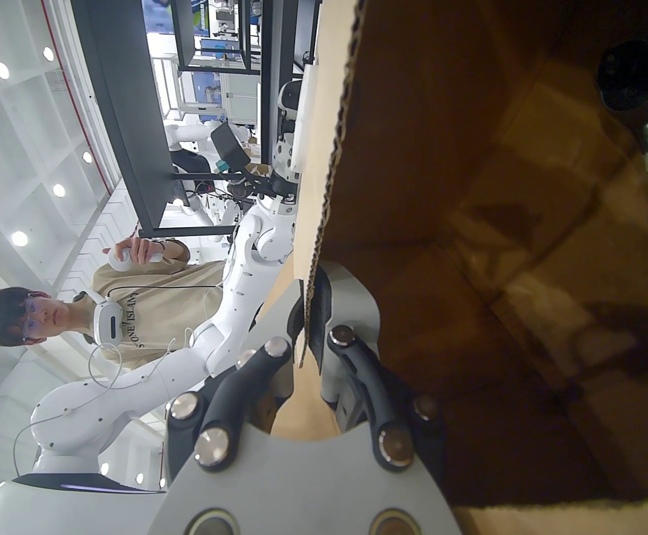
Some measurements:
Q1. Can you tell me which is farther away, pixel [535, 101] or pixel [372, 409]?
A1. pixel [535, 101]

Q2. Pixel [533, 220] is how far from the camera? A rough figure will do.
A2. 0.15 m

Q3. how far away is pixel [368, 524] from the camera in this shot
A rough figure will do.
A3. 0.04 m

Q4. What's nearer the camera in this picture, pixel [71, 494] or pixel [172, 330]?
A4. pixel [71, 494]

